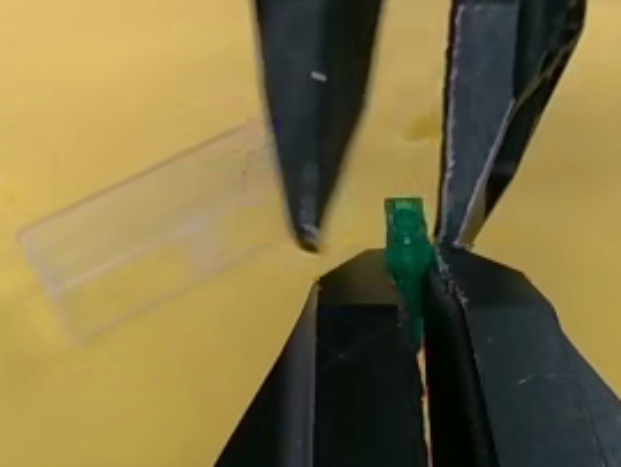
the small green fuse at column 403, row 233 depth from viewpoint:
9.7 cm.
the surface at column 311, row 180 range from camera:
11.4 cm.
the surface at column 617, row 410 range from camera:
6.9 cm.
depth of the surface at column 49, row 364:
27.0 cm.
